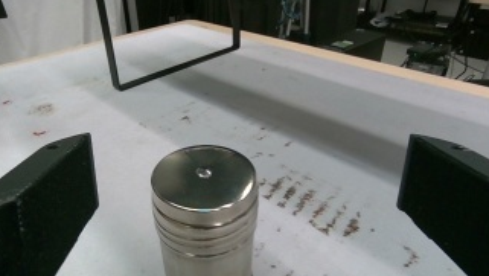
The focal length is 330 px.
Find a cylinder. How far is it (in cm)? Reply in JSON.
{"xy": [203, 226], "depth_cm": 11.6}
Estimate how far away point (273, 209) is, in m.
0.217
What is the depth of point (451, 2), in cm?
254.6
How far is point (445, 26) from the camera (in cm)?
242.4
